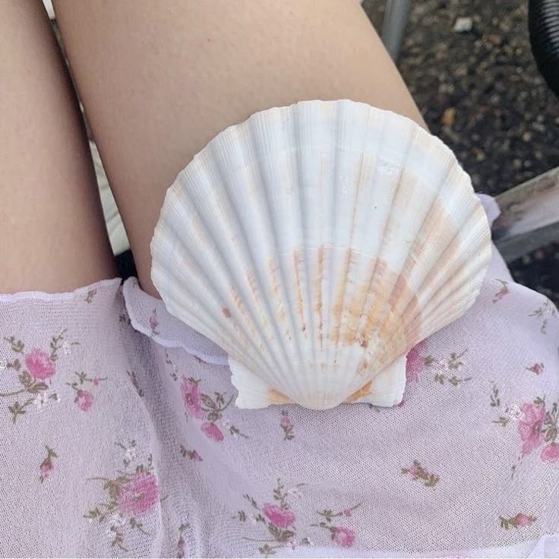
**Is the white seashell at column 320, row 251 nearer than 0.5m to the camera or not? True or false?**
True

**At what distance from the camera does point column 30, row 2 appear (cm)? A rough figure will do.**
About 40cm

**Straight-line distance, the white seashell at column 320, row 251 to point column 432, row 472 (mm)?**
About 98mm

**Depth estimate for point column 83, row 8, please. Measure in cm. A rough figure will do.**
About 39cm

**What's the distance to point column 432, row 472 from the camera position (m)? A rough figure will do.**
About 0.36m

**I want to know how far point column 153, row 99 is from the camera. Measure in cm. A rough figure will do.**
About 37cm

